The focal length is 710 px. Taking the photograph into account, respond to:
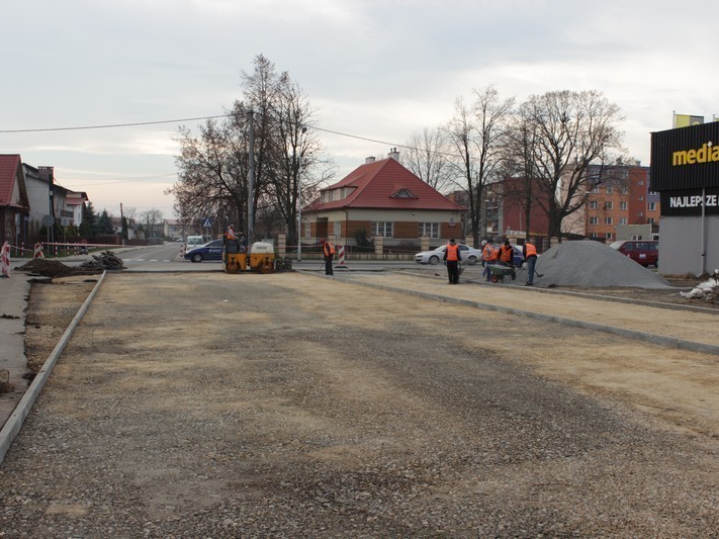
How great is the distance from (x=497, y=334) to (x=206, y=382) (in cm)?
574

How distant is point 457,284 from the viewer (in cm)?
2506

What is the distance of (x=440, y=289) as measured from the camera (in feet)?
72.6

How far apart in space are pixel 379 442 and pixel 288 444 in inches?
27.6

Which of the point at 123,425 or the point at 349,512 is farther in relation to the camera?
the point at 123,425

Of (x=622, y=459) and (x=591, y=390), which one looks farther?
(x=591, y=390)

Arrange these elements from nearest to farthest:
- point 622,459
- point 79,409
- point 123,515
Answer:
point 123,515, point 622,459, point 79,409

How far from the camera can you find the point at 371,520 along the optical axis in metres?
4.02

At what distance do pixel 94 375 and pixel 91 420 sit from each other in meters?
1.99

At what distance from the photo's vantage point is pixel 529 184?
62457mm

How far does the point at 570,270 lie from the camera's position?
80.2 feet

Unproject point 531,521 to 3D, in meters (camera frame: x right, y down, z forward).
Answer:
(0.97, 1.43, 4.01)

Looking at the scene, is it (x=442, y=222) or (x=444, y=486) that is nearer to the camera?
(x=444, y=486)

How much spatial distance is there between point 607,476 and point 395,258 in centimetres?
4800

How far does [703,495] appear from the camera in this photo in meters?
4.43

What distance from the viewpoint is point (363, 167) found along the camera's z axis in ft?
243

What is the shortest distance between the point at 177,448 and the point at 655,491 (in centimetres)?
336

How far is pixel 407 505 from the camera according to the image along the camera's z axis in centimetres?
424

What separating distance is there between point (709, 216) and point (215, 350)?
22.6 meters

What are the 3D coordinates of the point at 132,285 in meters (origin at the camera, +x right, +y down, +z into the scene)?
(-7.19, 0.51, 22.60)

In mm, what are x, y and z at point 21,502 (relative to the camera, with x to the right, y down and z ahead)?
(-2015, 1388, 4253)

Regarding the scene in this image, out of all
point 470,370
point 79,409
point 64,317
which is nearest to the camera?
point 79,409

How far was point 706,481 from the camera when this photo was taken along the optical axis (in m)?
4.68
